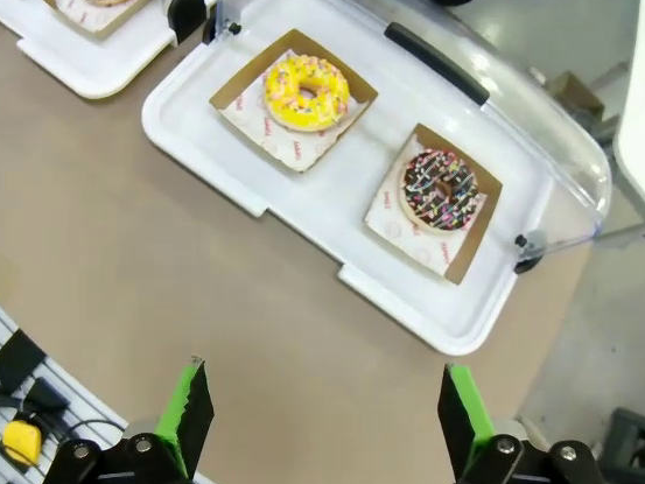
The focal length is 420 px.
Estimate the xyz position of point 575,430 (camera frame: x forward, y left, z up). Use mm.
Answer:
(1429, -1076, -780)

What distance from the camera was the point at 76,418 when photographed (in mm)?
487

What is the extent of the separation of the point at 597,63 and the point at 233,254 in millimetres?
2311

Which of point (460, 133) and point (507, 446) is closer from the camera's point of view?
point (507, 446)

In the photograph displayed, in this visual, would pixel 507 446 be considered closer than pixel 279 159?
Yes

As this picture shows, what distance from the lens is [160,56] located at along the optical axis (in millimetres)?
452

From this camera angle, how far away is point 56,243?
39.4cm

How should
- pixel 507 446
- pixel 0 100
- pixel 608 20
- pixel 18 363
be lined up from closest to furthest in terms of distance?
pixel 507 446 < pixel 0 100 < pixel 18 363 < pixel 608 20

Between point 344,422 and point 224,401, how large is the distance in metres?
0.131

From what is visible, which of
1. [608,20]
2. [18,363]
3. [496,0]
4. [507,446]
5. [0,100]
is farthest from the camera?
[608,20]

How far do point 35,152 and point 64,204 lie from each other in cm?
8.1

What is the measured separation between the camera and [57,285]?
0.387m

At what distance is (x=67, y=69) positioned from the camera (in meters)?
0.402

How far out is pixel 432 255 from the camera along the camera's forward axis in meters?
0.473

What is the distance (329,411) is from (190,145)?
323 millimetres

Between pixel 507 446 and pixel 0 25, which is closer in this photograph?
pixel 507 446

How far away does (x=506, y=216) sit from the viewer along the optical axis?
502 mm

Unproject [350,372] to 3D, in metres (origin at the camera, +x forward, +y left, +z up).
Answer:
(0.440, -0.031, -0.140)

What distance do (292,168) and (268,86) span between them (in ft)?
0.314

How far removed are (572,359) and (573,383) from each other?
0.327 ft

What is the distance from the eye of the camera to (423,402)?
1.482ft

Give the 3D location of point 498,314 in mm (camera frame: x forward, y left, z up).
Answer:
(486, -218, -87)

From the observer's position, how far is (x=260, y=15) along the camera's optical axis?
18.52 inches
